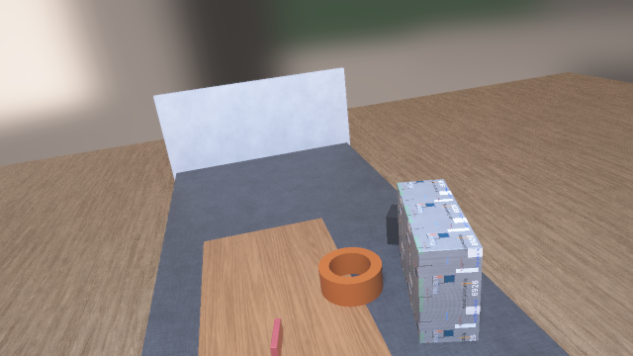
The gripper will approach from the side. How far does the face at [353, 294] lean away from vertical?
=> approx. 0°
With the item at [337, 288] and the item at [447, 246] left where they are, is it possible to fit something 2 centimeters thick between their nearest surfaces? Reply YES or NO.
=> YES
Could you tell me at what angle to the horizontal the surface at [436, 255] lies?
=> approx. 88°
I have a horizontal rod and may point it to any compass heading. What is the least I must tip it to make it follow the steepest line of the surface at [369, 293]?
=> approx. 90°
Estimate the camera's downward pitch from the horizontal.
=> approx. 23°
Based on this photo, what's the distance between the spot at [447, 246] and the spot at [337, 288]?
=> approx. 23 centimeters
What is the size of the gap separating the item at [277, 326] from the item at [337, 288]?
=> approx. 10 centimeters
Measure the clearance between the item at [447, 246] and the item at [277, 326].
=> approx. 21 centimeters
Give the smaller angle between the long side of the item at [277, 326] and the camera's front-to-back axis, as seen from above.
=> approx. 3°
